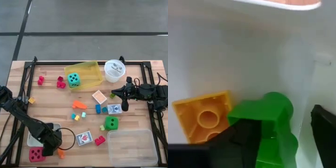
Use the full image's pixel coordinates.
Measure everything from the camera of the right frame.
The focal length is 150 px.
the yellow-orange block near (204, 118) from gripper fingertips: 0.055 metres
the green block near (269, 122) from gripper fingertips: 0.026 metres
